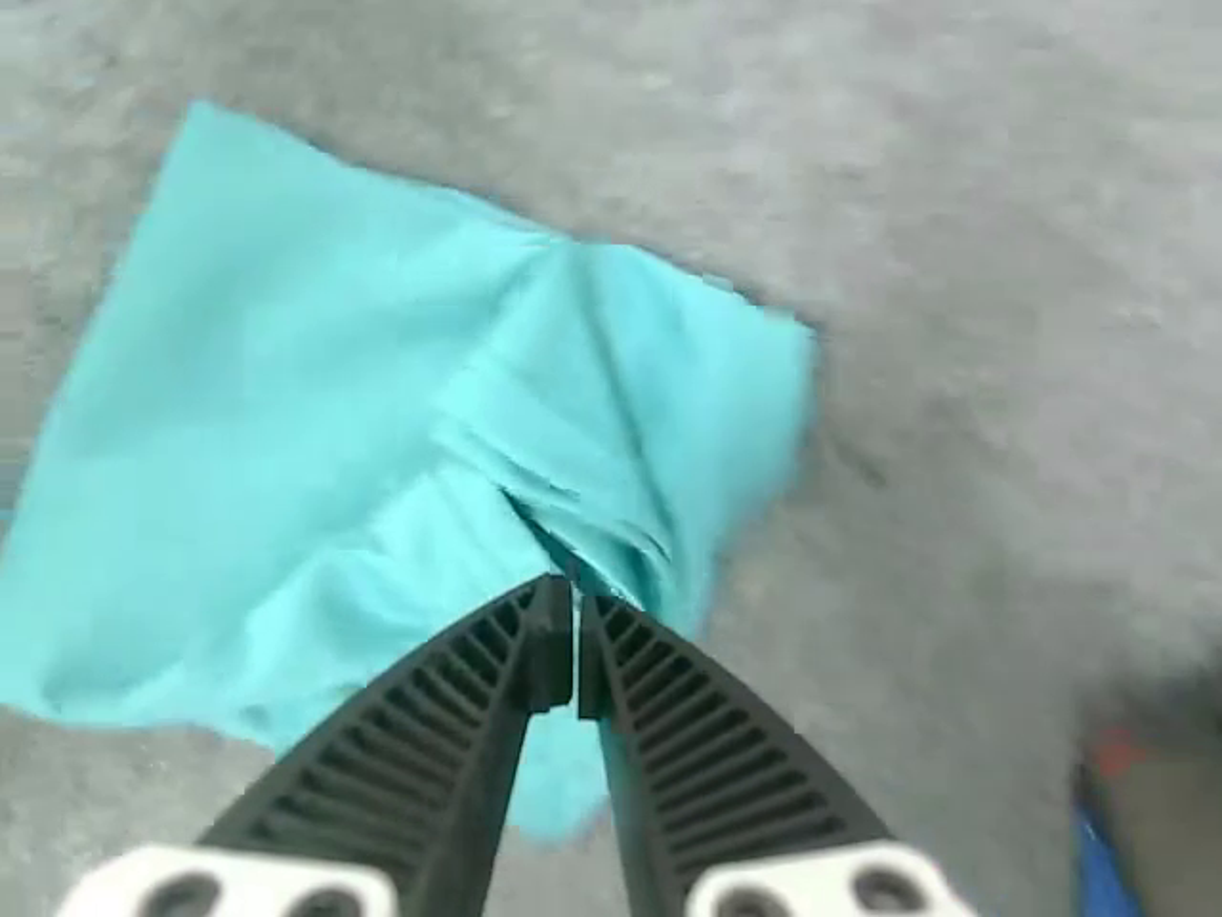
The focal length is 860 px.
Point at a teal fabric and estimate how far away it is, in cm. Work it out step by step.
Position in the image: (337, 358)
Edges: (62, 389), (708, 607)
Size in the image = sqrt((708 - 62)^2 + (607 - 389)^2) = 682 px
Real size: about 17.2 cm
Distance = focal length * real size / size in the image = 860 * 17.2 / 682 = 21.7 cm
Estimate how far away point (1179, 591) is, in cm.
25.1
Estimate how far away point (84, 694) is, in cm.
19.7
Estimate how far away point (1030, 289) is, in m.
0.26
